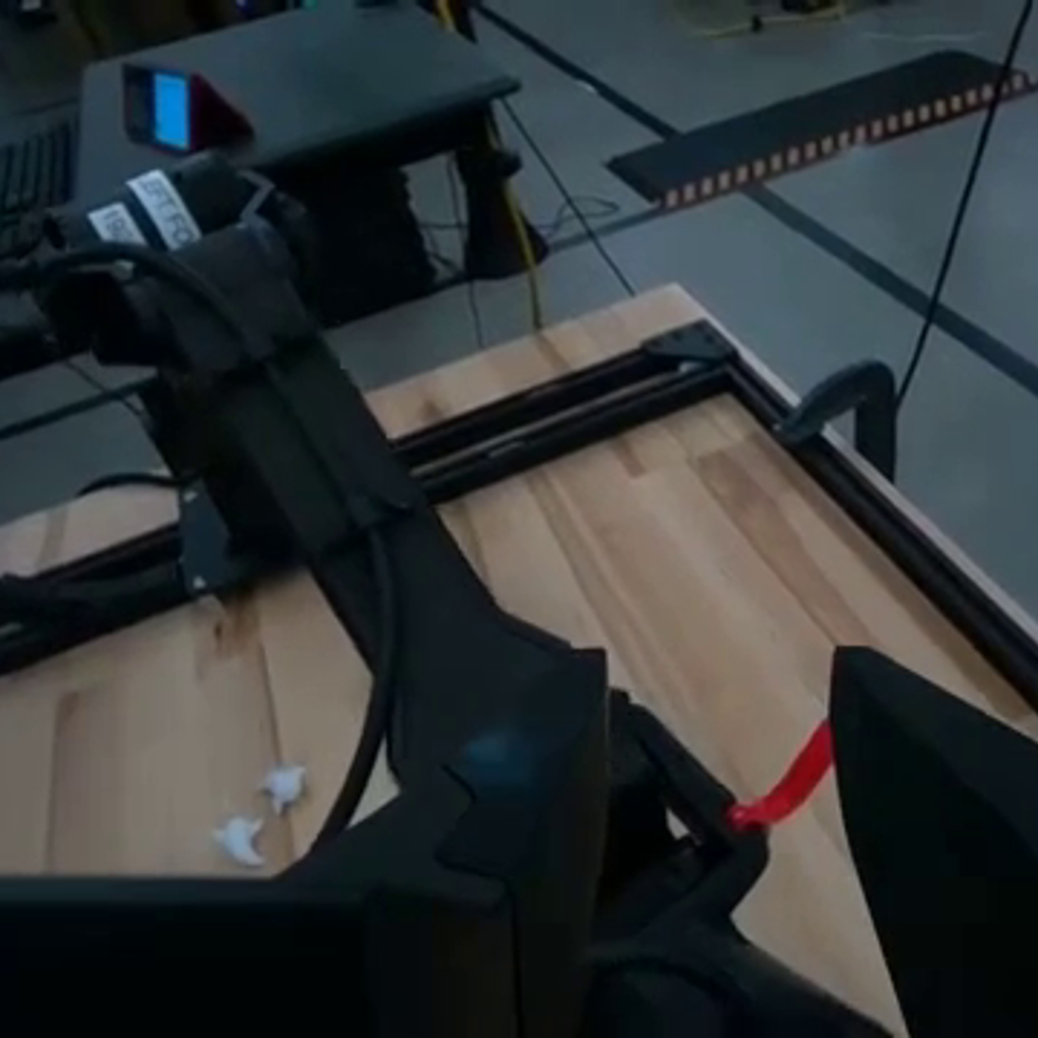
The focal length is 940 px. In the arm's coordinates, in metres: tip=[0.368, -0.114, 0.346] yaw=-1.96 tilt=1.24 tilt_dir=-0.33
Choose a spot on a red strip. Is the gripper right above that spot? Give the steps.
Red strip: at (742, 811)
Going straight down, the gripper lands: below the image
Error right in the image ≈ -0.001 m
Error up in the image ≈ 0.095 m
Image right, in the arm's axes = (cos(yaw), sin(yaw)) = (cos(-1.96), sin(-1.96)) = (-0.379, -0.925)
Image up, in the arm's axes = (-sin(yaw), cos(yaw)) = (0.925, -0.379)
Move = error right · image right + error up · image up = -0.001 · (-0.379, -0.925) + 0.095 · (0.925, -0.379) = (0.088, -0.035) m
Goal = tip + move = (0.368, -0.114) + (0.088, -0.035) = (0.456, -0.149) m
Length of the move = √(0.088² + (-0.035)²) = 0.095 m
Lined up (within 0.02 m)? 0.095 ≥ 0.02, so no
